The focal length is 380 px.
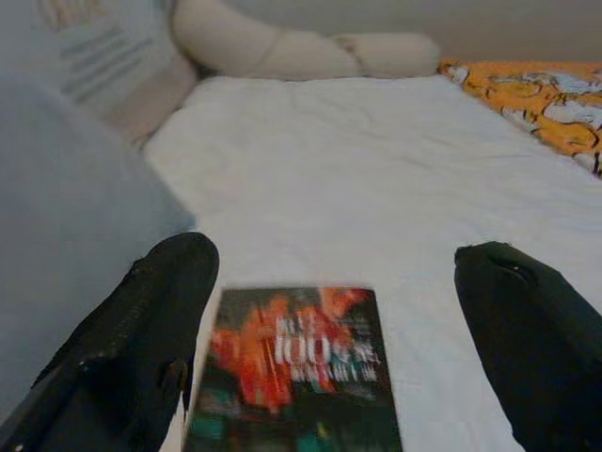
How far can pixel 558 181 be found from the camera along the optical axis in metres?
0.580

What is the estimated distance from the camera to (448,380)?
0.979 ft

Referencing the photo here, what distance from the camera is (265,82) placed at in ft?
3.182

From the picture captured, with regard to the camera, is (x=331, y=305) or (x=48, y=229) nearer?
(x=48, y=229)

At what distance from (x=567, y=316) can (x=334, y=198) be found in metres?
0.465

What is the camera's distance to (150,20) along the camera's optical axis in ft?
2.703

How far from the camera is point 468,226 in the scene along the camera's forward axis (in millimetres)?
480

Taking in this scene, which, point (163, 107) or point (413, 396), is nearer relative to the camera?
point (413, 396)

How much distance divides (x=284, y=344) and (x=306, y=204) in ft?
0.763

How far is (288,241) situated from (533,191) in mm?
377

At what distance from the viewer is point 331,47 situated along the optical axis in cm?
104.0

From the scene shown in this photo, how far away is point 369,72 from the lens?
41.47 inches

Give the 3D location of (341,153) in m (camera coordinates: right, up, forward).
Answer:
(0.066, 0.124, 0.645)

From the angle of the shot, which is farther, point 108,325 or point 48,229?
point 48,229

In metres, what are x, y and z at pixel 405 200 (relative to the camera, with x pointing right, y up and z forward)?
(0.143, 0.038, 0.529)

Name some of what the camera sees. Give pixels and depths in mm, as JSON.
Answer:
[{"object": "book", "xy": [296, 372], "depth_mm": 295}]

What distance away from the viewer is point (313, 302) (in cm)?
35.5

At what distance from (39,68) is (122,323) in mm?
549
